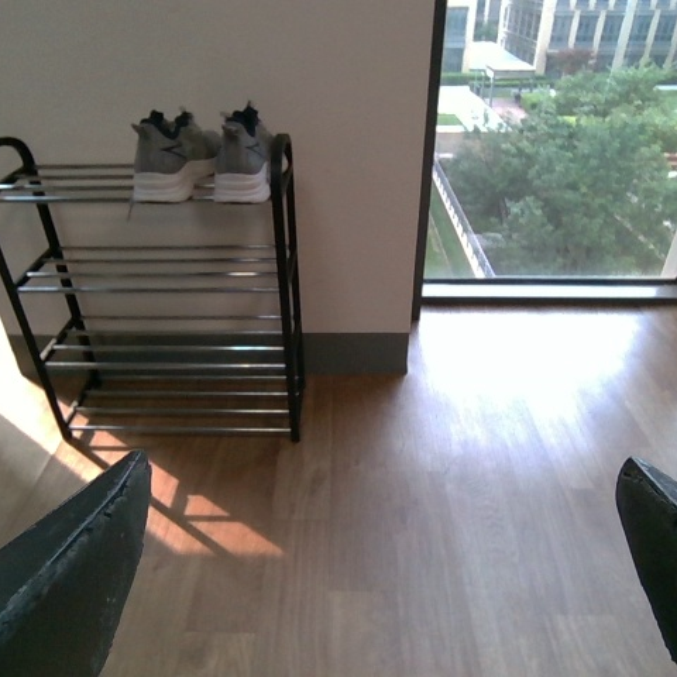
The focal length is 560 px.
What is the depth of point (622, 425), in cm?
119.5
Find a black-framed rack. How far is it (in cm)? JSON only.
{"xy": [95, 360], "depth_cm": 127.7}
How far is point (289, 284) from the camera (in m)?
1.03
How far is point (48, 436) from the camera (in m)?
1.16
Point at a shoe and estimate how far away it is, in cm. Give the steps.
Pixel: (243, 161)
Endpoints: (240, 203), (245, 105)
Apparent size = √((245 − 240)² + (203 − 105)²) = 98 px
Physical size ≈ 14.5 cm
Distance = focal length × physical size / apparent size = 560 × 14.5 / 98 = 82.9 cm
